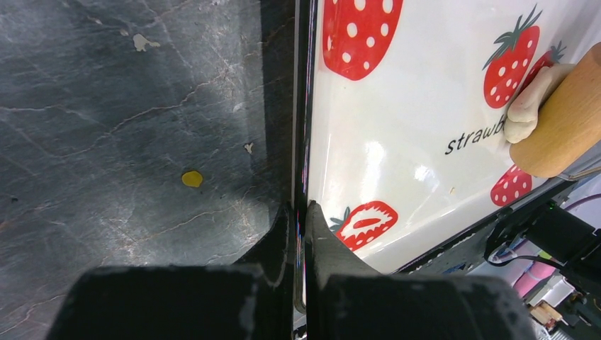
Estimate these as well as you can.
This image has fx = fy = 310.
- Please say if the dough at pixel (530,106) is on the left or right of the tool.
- Right.
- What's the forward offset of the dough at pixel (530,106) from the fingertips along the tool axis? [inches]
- 3.3 in.
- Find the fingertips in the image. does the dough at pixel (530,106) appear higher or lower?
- Higher.
